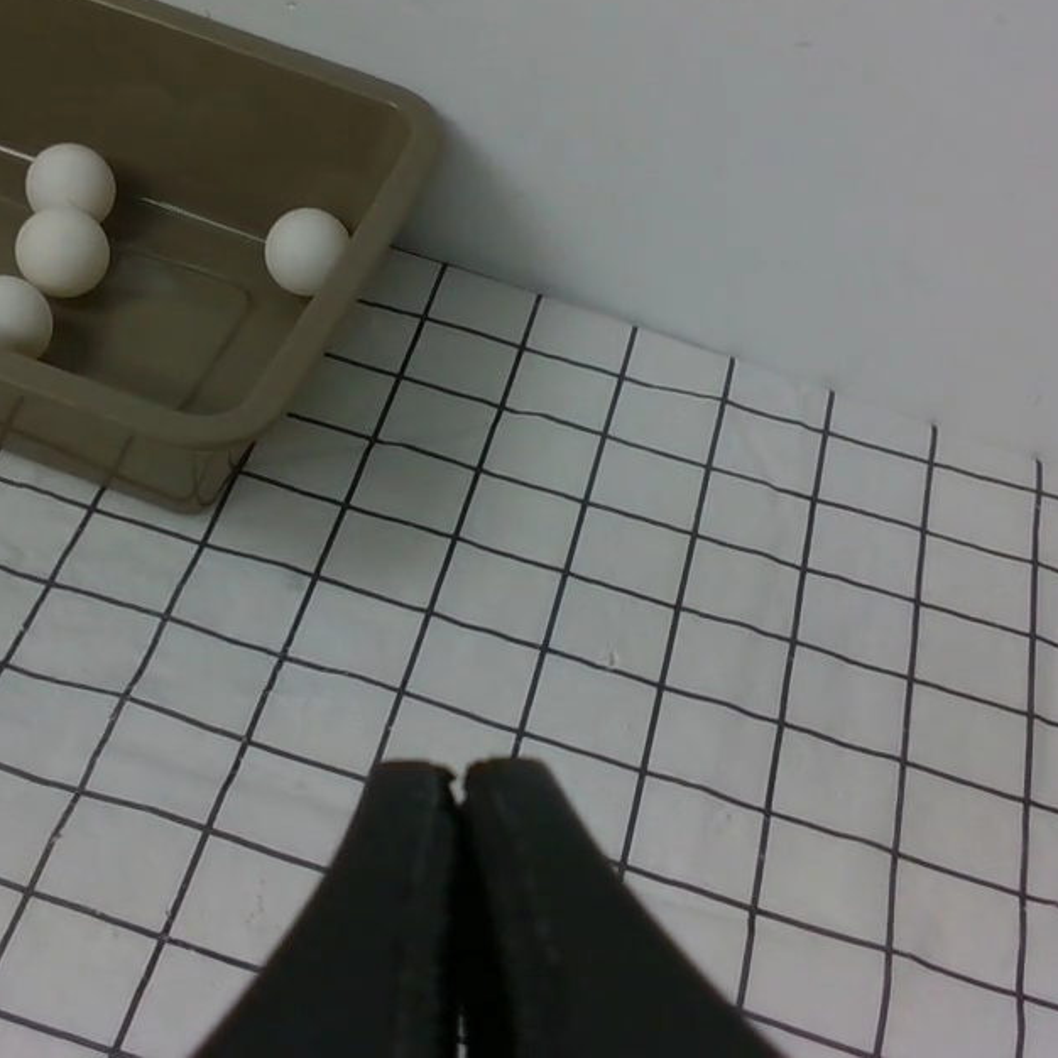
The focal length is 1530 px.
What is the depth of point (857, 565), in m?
0.650
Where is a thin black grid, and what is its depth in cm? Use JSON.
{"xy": [822, 502], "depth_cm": 67.0}
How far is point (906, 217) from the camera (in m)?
0.635
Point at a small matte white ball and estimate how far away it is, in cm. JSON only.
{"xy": [63, 252], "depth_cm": 66.5}
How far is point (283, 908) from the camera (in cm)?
52.6
